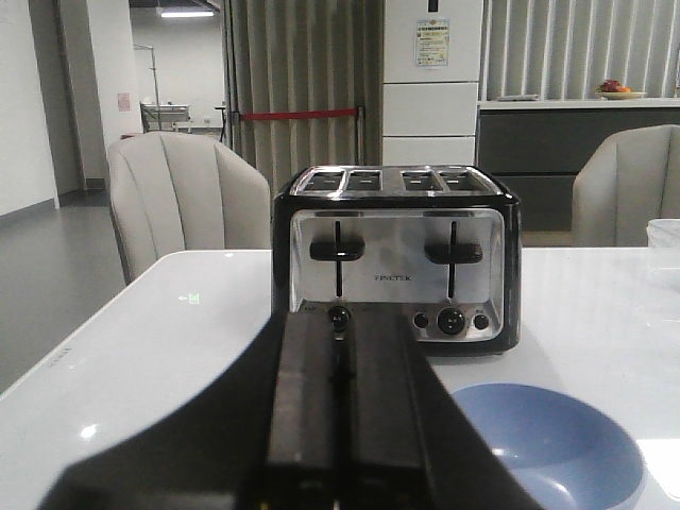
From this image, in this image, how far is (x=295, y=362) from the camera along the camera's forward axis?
0.308 feet

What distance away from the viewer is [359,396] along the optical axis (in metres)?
0.09

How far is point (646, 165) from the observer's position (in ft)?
5.35

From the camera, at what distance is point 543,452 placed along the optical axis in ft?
1.26

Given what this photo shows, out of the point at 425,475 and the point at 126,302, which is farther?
the point at 126,302

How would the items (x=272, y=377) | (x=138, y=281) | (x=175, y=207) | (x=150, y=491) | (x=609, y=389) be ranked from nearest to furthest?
(x=150, y=491) < (x=272, y=377) < (x=609, y=389) < (x=138, y=281) < (x=175, y=207)

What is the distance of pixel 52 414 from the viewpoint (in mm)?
464

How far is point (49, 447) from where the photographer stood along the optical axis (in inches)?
16.58

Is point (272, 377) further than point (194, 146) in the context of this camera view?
No

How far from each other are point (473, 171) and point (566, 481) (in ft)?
1.26

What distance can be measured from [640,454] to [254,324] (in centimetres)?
43.1

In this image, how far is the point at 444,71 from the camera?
3.29 metres

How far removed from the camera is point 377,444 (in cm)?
7.4

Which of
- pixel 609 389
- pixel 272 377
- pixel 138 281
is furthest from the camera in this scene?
pixel 138 281

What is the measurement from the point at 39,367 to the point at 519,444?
1.558 feet

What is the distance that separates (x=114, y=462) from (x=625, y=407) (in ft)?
1.65

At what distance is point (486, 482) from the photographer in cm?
6.8

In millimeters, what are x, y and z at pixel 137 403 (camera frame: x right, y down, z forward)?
(-186, 158, 481)

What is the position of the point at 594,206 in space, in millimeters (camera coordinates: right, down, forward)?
(786, -76, 1626)

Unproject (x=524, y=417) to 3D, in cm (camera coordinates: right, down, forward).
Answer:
(13.8, 14.0, 39.5)

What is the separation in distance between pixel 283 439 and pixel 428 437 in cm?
2.1

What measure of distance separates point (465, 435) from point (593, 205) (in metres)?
1.73

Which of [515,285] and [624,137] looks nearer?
[515,285]
